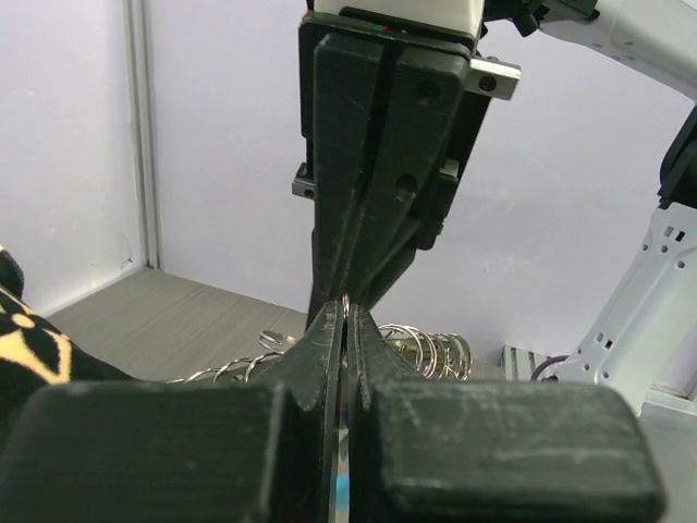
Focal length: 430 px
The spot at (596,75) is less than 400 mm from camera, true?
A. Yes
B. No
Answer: B. No
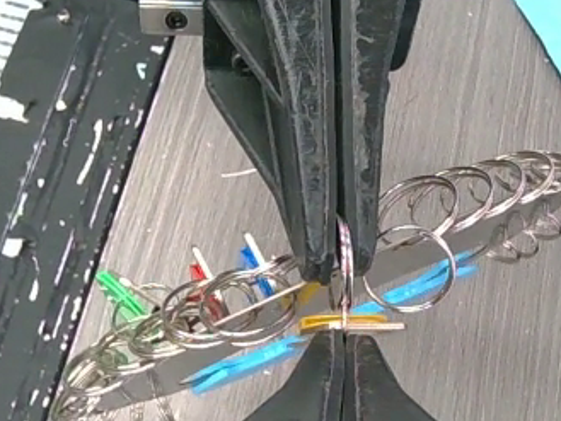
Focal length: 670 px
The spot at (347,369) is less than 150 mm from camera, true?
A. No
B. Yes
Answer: B. Yes
